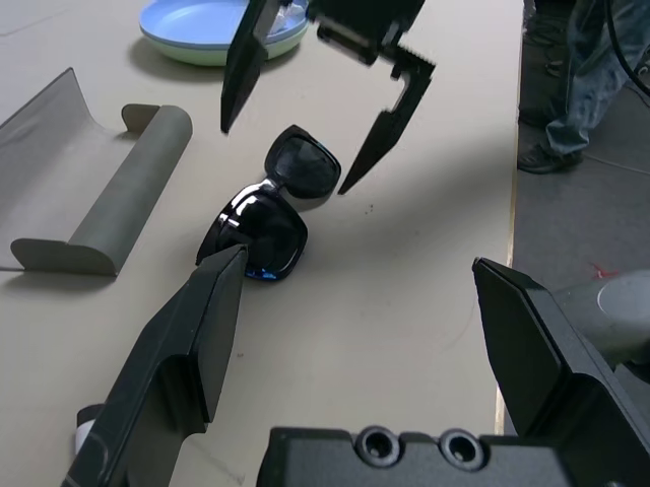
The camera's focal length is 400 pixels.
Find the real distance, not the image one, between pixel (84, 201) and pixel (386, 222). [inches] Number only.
8.4
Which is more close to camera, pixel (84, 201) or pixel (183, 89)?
pixel (84, 201)
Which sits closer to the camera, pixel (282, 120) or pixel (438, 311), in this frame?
pixel (438, 311)
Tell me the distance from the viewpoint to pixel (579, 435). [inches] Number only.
3.1
